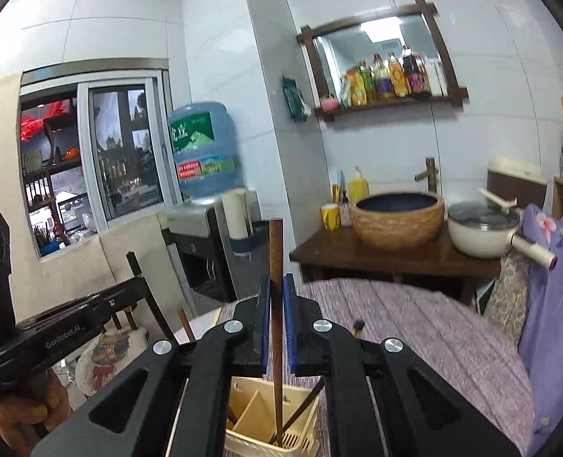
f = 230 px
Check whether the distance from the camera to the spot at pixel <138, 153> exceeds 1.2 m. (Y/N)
N.

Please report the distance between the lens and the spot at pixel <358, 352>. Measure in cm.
6.4 cm.

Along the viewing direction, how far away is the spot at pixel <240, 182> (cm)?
99.0 cm.

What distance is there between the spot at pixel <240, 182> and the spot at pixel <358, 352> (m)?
0.979 m.

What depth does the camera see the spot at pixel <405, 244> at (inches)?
26.6 in.

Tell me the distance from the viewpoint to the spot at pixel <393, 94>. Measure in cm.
78.2 cm.

